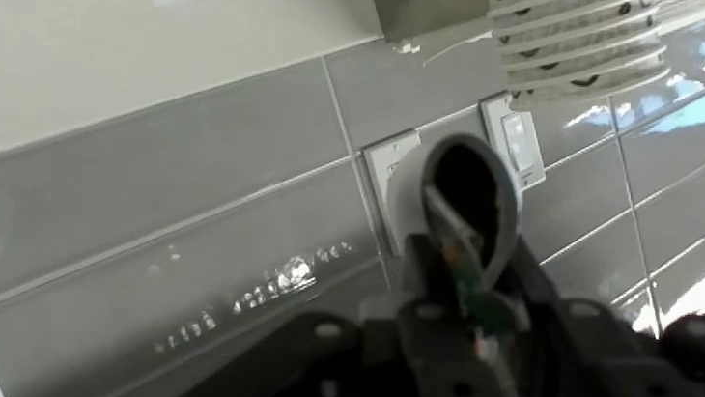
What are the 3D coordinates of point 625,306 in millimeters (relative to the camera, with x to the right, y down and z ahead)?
(356, 142, 934)

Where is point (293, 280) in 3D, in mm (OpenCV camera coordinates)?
(-55, 76, 651)

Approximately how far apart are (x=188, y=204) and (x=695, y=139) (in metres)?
0.751

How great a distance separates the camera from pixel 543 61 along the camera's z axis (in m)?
0.377

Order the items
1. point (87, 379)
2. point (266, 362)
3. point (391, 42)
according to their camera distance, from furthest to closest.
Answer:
1. point (391, 42)
2. point (87, 379)
3. point (266, 362)

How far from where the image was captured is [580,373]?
106mm

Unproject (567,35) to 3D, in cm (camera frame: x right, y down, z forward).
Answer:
(10.9, -8.3, 36.6)

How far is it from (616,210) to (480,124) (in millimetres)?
258

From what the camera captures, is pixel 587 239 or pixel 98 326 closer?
pixel 98 326

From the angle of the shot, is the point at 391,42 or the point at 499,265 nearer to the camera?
the point at 499,265

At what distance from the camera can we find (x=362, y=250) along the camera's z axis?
0.694 meters

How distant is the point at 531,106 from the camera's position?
397 mm

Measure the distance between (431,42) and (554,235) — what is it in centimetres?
31.5

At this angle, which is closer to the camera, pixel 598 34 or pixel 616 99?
pixel 598 34

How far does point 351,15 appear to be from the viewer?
2.215 feet

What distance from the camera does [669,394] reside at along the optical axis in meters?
0.096

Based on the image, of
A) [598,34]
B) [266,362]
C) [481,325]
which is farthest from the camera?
[598,34]

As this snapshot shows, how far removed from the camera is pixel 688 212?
1005 mm

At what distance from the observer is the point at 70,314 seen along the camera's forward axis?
1.764 ft

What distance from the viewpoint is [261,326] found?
24.92 inches

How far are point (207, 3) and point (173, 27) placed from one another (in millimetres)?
37

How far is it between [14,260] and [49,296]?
0.038 metres

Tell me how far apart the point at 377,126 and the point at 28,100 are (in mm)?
320
